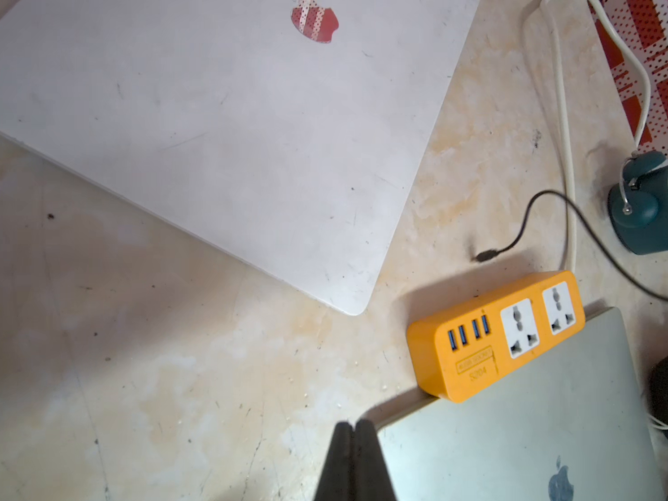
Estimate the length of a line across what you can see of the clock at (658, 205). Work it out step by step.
True size: about 9.9 cm
Edge pixels: (651, 152), (665, 250)
Apparent size = sqrt((665 - 651)^2 + (250 - 152)^2) = 99 px
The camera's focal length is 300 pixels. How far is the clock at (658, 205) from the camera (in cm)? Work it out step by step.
Depth = focal length * true size / apparent size = 300 * 9.9 / 99 = 30.0 cm
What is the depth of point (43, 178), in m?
0.142
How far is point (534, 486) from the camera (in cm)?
23.2
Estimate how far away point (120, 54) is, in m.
0.149
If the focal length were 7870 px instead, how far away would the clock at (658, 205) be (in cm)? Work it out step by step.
Depth = focal length * true size / apparent size = 7870 * 9.9 / 99 = 787.0 cm
